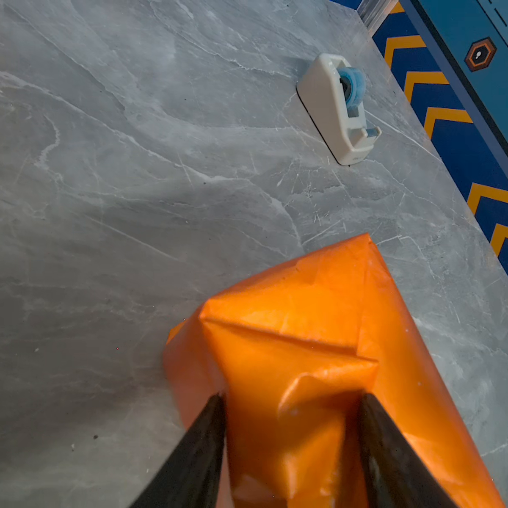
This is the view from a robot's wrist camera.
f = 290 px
Exercise: find the lateral displacement from the fingertips to the folded paper at pixel (314, 352).

0.8 centimeters right

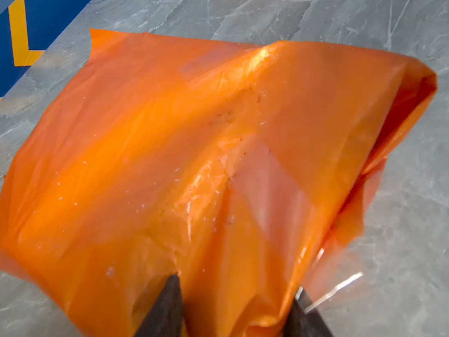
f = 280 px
Exercise: find the lateral displacement from the fingertips to the paper at pixel (189, 148).

1.7 centimeters left

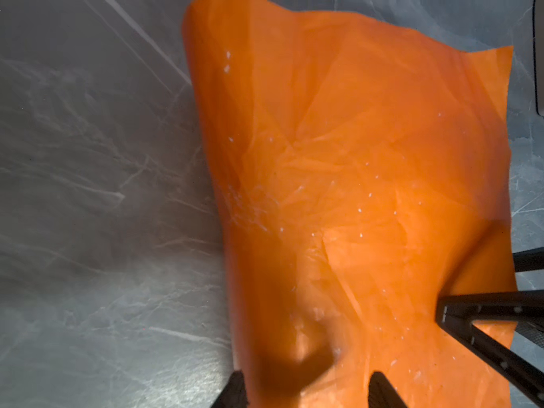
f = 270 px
Exercise: find the lateral displacement from the fingertips to the paper at pixel (349, 166).

1.7 centimeters right

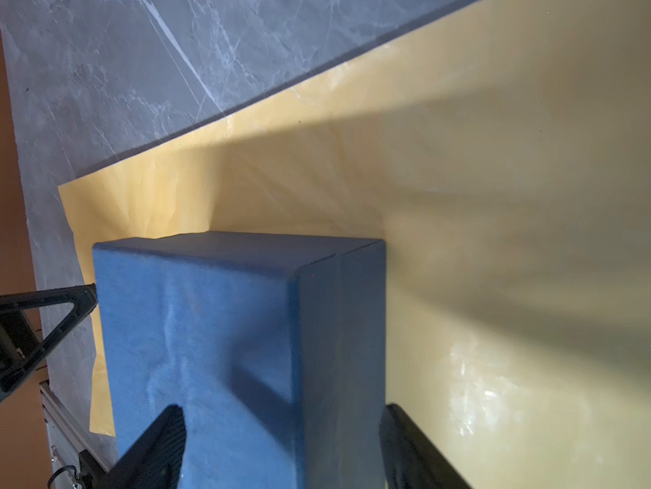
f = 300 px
Exercise: find the lateral displacement from the fingertips to the box at pixel (223, 335).

1.8 centimeters left

